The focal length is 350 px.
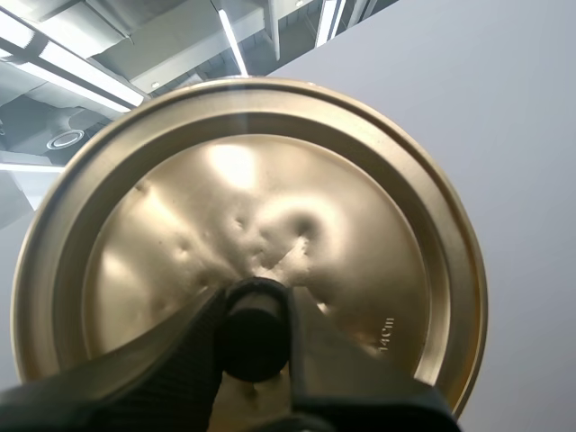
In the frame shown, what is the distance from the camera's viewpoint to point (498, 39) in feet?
1.006

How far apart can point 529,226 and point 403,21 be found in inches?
8.67

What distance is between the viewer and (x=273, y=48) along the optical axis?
95.17 inches

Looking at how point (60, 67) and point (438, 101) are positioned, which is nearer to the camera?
point (438, 101)

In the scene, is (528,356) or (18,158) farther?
(18,158)

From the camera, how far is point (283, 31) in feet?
7.910

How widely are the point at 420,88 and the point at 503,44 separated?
0.084m

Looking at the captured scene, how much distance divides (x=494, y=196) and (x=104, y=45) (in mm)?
2098

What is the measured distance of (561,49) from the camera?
12.24 inches

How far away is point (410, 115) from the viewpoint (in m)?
0.312

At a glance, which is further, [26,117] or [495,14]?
[26,117]

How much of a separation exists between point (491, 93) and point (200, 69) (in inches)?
96.04

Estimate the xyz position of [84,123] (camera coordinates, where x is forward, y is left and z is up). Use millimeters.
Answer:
(2518, 1525, 664)

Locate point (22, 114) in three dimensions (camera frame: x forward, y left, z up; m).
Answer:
(2.175, 1.704, 0.631)

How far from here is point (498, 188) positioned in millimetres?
325

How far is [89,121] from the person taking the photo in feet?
8.367

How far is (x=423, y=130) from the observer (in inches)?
12.37

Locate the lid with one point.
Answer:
(181, 224)
